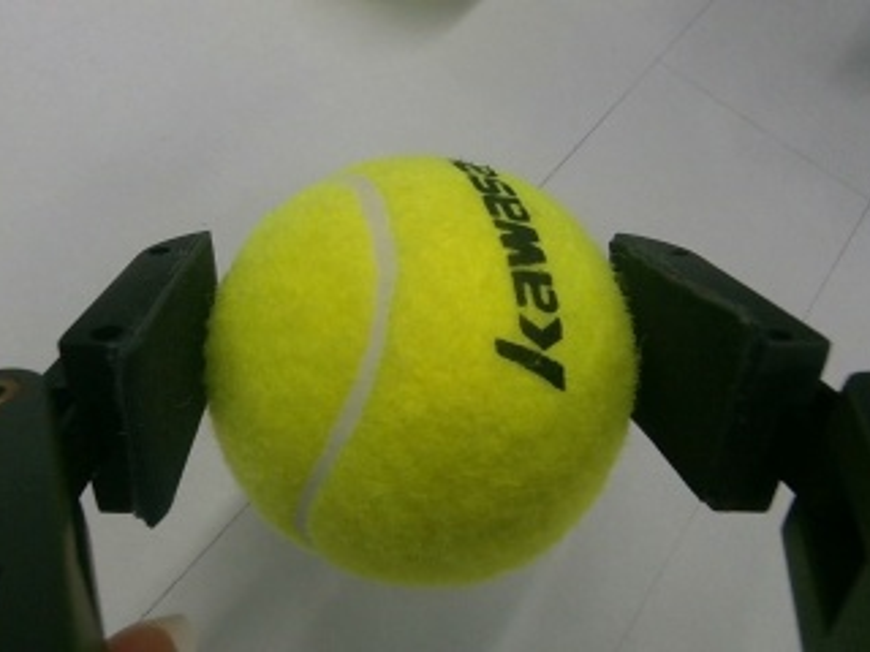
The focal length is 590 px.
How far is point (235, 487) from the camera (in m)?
0.15
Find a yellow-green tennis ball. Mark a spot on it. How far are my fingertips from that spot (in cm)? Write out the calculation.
Where the fingertips would meet: pixel (398, 300), depth ≈ 10.8 cm
Yellow-green tennis ball: pixel (422, 351), depth ≈ 6.0 cm
Ahead = object depth - fingertip depth = 6.0 - 10.8 = -4.8 cm
Right of the fingertips ≈ 0.0 cm
Down from the fingertips ≈ 0.7 cm
Total distance = √(ahead² + right² + down²) = √((-4.8)² + 0.0² + 0.7²) = 4.9 cm
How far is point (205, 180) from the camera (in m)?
0.18
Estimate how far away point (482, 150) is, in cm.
20.1
